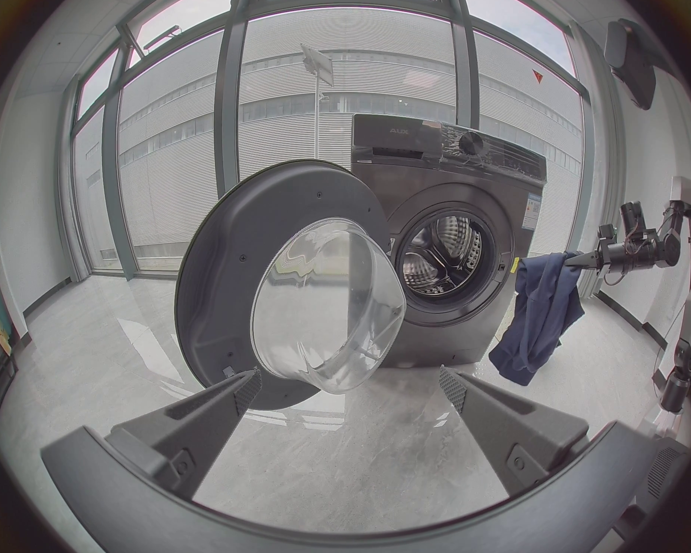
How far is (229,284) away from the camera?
0.184 metres

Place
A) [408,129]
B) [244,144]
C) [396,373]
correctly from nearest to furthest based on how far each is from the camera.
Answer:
[408,129]
[396,373]
[244,144]

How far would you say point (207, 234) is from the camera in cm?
16.5

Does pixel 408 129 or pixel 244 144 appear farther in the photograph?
pixel 244 144

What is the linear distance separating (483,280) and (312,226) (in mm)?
568

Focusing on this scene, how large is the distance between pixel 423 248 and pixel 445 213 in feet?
1.049

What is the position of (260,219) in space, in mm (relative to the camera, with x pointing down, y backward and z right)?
(-61, -193, -92)

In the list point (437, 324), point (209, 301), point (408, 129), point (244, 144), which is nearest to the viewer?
point (209, 301)

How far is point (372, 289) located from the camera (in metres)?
0.387

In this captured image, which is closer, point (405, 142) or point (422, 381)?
point (405, 142)

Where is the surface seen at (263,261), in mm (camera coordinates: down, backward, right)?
(-17, -211, -94)

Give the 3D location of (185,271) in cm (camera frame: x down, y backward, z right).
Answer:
(-0.5, -16.0, -16.0)

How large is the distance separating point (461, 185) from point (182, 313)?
1.964 ft

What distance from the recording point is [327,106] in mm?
916

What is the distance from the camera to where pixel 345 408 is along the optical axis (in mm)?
584

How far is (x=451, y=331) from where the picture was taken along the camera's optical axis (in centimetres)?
62.4

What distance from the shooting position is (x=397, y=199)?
44.9cm

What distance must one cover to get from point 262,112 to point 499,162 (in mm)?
1303

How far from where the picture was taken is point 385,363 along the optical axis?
710 mm

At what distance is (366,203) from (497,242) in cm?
43.8

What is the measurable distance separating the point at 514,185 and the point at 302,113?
117.0 cm

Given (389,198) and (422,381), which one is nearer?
(389,198)

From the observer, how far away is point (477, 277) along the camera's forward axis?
0.571m
